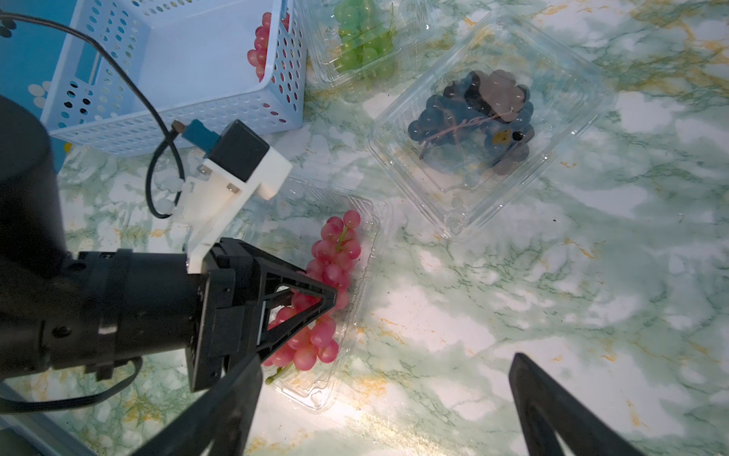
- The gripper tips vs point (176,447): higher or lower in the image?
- higher
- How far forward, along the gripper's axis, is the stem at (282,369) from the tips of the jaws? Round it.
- 11 cm
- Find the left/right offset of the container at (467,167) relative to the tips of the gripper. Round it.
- right 9 cm
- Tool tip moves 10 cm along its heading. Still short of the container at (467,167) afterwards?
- yes
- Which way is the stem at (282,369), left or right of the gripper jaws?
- left
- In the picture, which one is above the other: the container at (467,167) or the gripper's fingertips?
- the container at (467,167)
